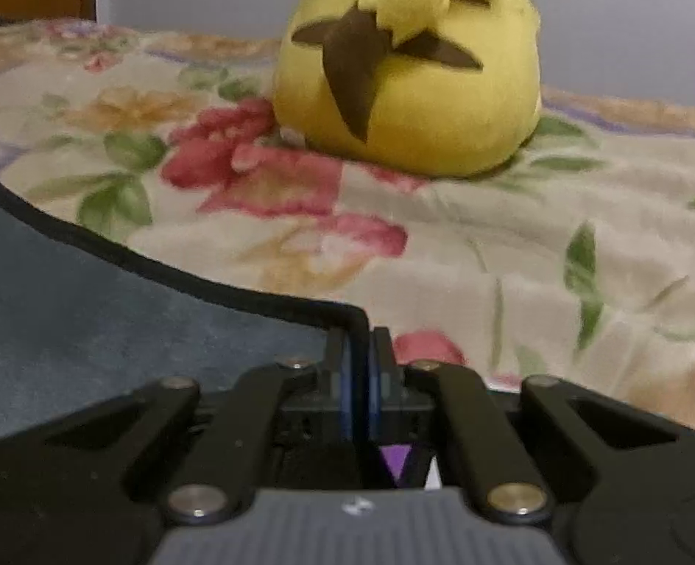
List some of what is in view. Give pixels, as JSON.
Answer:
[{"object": "towel", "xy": [12, 304]}]

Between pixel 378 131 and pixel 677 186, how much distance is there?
0.974 feet

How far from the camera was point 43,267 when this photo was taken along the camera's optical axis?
0.610 ft

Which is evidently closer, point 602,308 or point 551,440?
point 551,440

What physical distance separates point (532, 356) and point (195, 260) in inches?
8.13

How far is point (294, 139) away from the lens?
453 millimetres

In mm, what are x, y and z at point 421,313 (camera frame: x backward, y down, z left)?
(-302, 17, -41)

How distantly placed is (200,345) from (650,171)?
46.4 cm

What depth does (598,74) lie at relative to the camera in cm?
123.1

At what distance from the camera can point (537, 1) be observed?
3.884 ft

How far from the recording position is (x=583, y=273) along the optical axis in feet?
1.113

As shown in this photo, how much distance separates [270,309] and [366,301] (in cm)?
14.3

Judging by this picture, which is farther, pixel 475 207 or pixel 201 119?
pixel 201 119

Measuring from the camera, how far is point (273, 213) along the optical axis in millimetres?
380

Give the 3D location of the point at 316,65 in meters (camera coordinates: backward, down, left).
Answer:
(-0.398, -0.167, 0.024)

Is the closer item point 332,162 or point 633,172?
point 332,162

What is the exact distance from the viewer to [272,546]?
53 millimetres

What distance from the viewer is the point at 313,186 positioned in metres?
0.405
